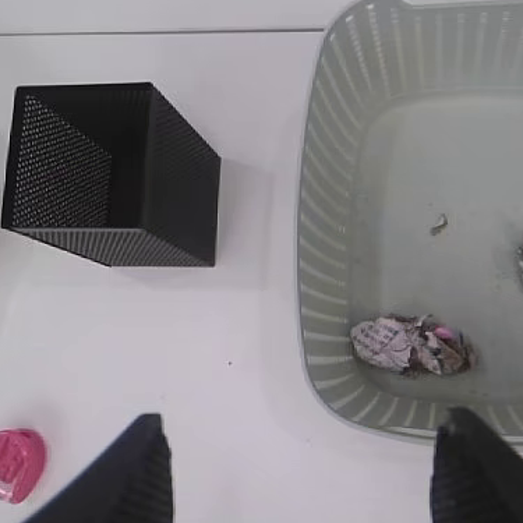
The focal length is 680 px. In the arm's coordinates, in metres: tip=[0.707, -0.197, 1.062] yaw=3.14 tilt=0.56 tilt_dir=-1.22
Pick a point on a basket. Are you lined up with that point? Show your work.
Basket: pixel (329, 190)
Spot straight below the gripper: (389, 374)
Gap right in the image: about -0.028 m
Gap up in the image: about 0.100 m
Image right, in the arm's axes = (cos(yaw), sin(yaw)) = (cos(3.14), sin(3.14)) = (-1.000, 0.002)
Image up, in the arm's axes = (-sin(yaw), cos(yaw)) = (-0.002, -1.000)
Move = gap right * image right + gap up * image up = -0.028 * (-1.000, 0.002) + 0.100 * (-0.002, -1.000) = (0.028, -0.100) m
Goal = tip + move = (0.707, -0.197) + (0.028, -0.100) = (0.735, -0.297) m
Distance to move = sqrt(0.028^2 + (-0.100)^2) = 0.104 m
Lined up (within 0.02 m)? 0.104 >= 0.02, so no
